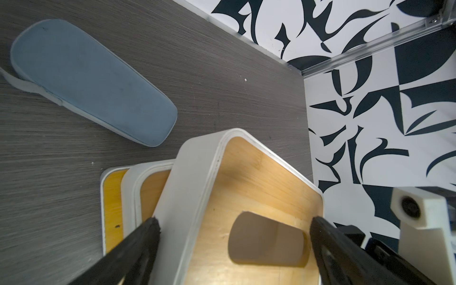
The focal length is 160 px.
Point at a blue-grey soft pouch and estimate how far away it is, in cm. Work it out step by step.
Pixel: (70, 69)
Edge pixels: (79, 114), (108, 49)
Apparent size = √((108 - 79)² + (114 - 49)²) = 71 px
Actual size ≈ 8.4 cm
Depth = focal length × actual size / apparent size = 160 × 8.4 / 71 = 18.9 cm
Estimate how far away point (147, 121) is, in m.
0.23
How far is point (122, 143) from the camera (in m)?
0.24
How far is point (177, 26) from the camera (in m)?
0.32
